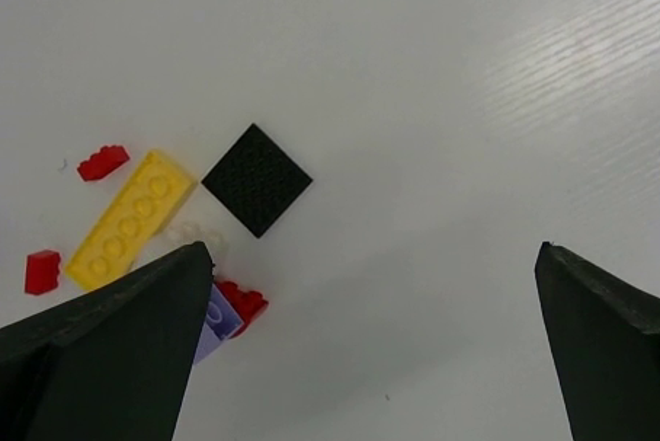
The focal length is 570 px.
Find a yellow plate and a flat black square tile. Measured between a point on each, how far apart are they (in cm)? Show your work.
Yellow plate: pixel (131, 219), depth ≈ 33.4 cm
Flat black square tile: pixel (258, 179), depth ≈ 32.9 cm
Offset across the image ≈ 7.9 cm
Depth offset = 33.4 − 32.9 = 0.5 cm
Distance = √(offset across the image² + depth offset²) = √(7.9² + 0.5²) = 7.9 cm
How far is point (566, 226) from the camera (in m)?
0.31
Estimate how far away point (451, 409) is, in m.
0.33
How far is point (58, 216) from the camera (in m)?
0.35
